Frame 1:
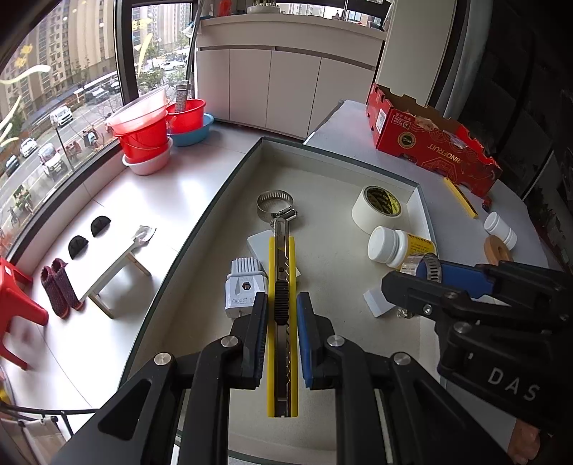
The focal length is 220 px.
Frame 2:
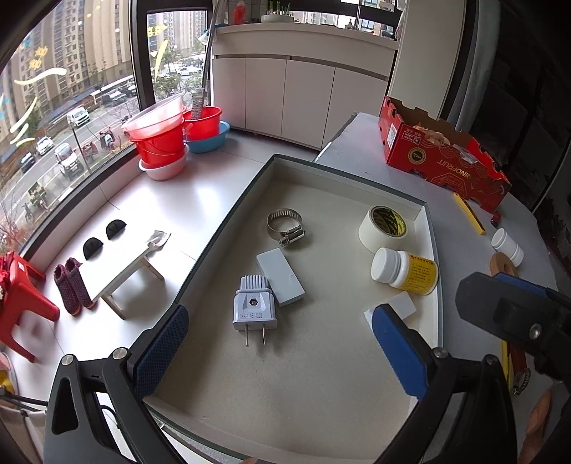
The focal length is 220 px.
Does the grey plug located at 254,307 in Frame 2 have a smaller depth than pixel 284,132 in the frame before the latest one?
Yes.
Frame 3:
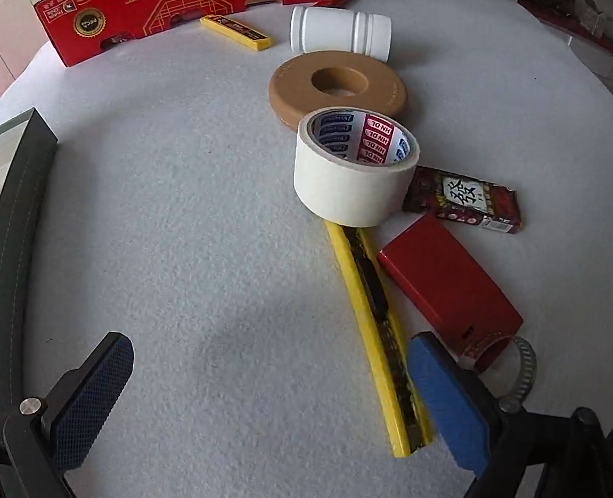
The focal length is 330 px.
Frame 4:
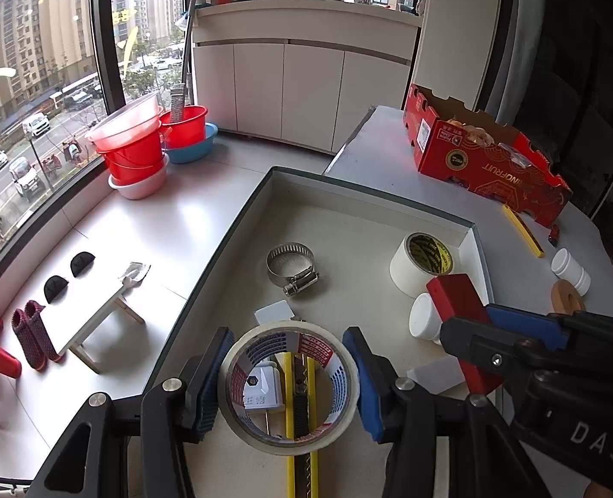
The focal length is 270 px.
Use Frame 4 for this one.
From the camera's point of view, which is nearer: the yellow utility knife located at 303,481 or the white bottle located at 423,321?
The yellow utility knife.
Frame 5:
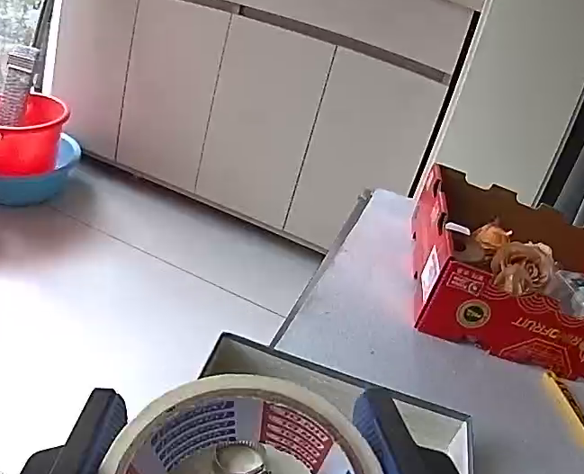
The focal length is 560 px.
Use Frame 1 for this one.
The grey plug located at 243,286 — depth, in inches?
5.7 inches.
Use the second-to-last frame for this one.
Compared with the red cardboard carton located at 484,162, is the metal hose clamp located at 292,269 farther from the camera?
No.
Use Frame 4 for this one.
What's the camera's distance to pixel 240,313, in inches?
6.7 inches.
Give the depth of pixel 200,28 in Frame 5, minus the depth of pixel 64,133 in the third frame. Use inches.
46.3 inches.
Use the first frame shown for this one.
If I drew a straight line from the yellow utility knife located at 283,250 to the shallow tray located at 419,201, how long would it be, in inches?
7.4 inches.
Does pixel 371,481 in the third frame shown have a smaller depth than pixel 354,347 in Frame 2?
Yes.
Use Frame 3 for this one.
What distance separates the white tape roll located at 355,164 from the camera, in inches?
4.5 inches.
